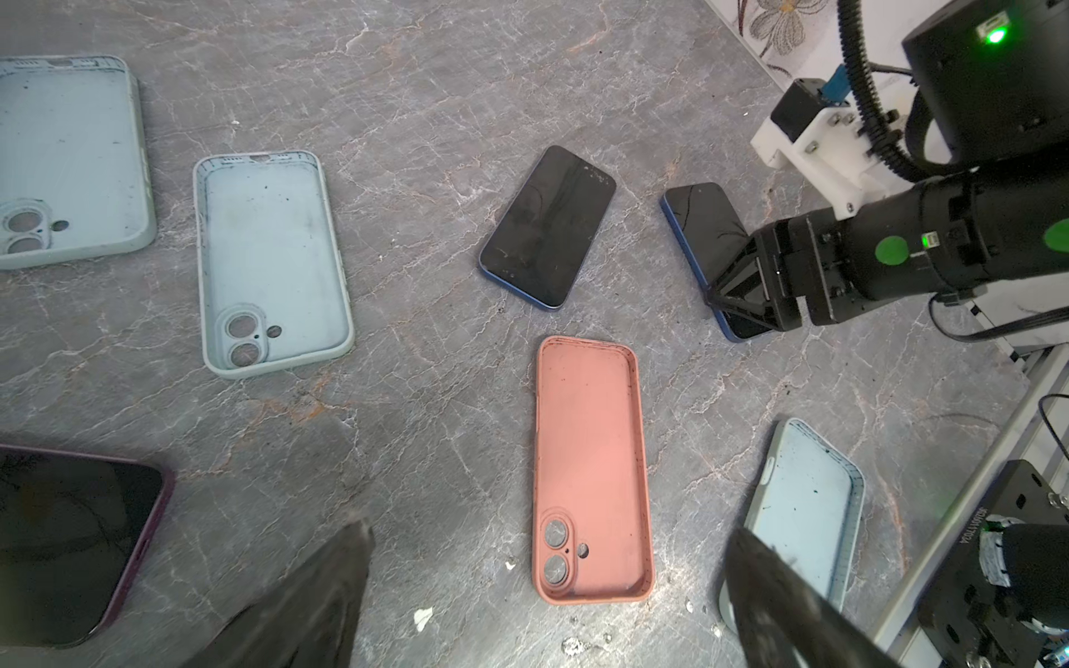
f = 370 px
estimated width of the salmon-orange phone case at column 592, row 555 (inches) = 3
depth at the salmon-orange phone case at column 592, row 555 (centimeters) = 23
